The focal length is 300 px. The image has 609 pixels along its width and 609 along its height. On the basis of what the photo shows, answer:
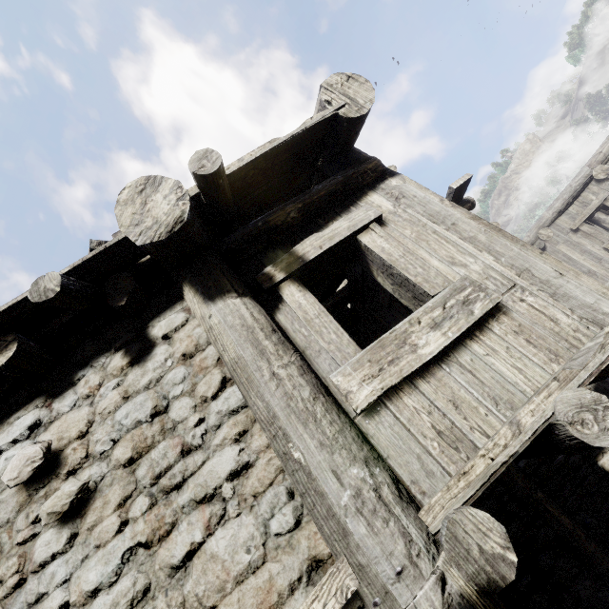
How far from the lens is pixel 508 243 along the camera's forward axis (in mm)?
2506

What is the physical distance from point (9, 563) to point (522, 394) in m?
3.41

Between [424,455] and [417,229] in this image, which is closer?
[424,455]

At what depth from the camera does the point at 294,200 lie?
3.25 meters

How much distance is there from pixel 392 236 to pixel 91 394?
9.49ft

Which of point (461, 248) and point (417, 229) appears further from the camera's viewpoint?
point (417, 229)

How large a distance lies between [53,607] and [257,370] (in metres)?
1.70

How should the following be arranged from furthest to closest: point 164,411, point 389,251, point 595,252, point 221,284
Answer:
point 595,252, point 389,251, point 221,284, point 164,411

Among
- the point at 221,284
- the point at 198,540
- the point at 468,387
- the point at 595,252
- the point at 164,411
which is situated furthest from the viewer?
the point at 595,252

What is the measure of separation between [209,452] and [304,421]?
2.28ft

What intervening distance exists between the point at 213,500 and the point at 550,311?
8.73 ft

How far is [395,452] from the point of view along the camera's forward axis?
193 centimetres

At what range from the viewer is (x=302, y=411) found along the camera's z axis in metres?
1.90

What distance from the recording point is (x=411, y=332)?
2.24 meters

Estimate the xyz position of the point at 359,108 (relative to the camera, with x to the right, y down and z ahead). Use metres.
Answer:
(0.54, -1.92, 2.99)

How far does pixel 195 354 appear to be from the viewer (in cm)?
245

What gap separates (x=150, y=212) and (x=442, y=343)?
2329mm

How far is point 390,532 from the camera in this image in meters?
1.52

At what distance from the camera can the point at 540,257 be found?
2.41m

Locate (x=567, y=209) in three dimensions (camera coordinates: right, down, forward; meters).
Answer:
(9.05, -3.26, 10.48)

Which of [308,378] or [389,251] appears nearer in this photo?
[308,378]

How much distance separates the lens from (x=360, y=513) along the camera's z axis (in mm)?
1576

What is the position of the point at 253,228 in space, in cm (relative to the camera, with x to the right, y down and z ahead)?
(-52, -78, 312)
